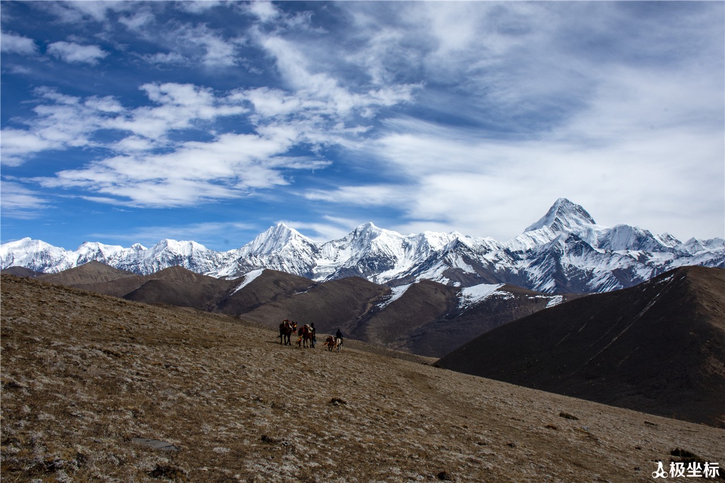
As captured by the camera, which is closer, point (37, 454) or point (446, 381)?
point (37, 454)

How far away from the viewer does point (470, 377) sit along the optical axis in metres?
45.2

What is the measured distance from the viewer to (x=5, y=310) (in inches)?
773

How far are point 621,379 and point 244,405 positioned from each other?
7380 centimetres

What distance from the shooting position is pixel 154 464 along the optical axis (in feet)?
30.9

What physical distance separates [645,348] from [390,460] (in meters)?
81.6

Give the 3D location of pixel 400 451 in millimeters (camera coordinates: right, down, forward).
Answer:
(1242, 6911, 14008)

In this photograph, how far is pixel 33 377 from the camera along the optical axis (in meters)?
12.4

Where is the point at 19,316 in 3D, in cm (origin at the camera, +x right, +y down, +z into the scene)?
(-1534, 334, 1900)

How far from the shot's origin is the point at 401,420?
18.0 meters

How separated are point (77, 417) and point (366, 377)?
18.3 metres

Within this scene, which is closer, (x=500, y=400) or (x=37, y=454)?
(x=37, y=454)

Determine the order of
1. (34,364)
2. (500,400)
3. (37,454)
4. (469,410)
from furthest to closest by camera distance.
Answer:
(500,400) > (469,410) > (34,364) > (37,454)

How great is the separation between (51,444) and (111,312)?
19.6 m

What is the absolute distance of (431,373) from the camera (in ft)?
123

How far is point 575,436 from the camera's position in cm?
2255

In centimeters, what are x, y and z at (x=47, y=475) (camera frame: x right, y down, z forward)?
(-588, 438, 794)

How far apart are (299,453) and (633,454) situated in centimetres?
1819

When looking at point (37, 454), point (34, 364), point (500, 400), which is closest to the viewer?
point (37, 454)

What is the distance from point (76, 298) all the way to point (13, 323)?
39.9 feet

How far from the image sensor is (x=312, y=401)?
17.8 meters

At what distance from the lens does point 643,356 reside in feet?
243

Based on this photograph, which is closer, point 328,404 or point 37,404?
point 37,404
